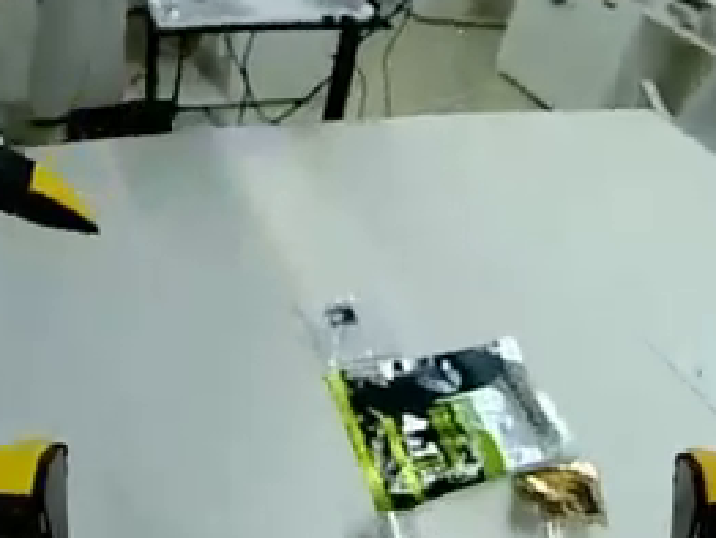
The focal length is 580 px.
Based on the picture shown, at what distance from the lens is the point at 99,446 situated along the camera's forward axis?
0.321 metres

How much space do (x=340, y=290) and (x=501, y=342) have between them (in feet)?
0.459

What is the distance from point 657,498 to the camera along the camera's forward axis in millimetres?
372

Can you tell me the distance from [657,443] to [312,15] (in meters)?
0.572

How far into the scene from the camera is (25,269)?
40.8 centimetres

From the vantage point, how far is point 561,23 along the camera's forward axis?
8.598 ft

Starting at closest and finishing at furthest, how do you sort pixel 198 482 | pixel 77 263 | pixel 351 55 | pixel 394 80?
pixel 198 482, pixel 77 263, pixel 351 55, pixel 394 80

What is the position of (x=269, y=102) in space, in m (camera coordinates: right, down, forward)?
(-0.355, -0.661, 2.210)

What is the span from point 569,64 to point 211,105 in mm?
1780

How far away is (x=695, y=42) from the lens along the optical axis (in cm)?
203.6

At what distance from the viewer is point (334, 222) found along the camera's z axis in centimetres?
54.5

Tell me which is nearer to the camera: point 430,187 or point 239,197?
point 239,197

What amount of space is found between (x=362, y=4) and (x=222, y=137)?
23.1 cm

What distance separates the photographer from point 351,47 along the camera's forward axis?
2.789 ft

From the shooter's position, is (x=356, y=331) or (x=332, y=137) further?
(x=332, y=137)

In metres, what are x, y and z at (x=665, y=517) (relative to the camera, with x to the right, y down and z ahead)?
(0.227, 0.194, 0.359)

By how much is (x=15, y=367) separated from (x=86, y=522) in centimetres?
12.6

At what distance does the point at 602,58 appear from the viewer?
244.2cm

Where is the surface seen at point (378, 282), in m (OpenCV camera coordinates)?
(0.018, 0.012, 0.495)

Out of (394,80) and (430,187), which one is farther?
(394,80)

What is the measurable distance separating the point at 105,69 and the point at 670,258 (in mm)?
1765

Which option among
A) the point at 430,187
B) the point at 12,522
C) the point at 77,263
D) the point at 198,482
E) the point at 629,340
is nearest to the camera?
the point at 12,522

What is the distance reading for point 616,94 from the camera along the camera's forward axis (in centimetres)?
247.1
